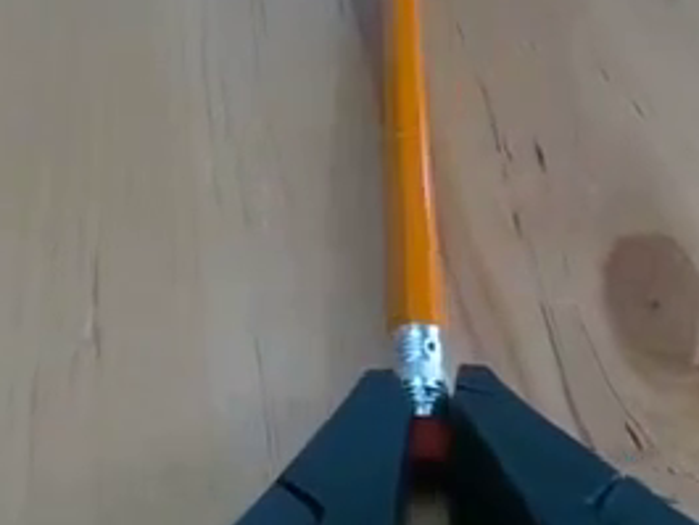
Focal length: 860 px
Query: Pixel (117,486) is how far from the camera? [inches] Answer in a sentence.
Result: Pixel (117,486) sits 3.8 inches from the camera.
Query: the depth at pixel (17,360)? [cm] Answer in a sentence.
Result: Pixel (17,360) lies at roughly 10.7 centimeters from the camera.
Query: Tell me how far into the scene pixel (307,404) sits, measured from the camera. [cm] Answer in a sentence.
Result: Pixel (307,404) has a depth from the camera of 10.4 centimeters.
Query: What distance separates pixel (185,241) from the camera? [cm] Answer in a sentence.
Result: Relative to the camera, pixel (185,241) sits at a depth of 11.9 centimeters.
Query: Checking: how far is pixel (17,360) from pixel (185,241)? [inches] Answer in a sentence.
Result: Pixel (17,360) and pixel (185,241) are 1.1 inches apart.
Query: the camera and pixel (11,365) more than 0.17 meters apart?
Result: No.
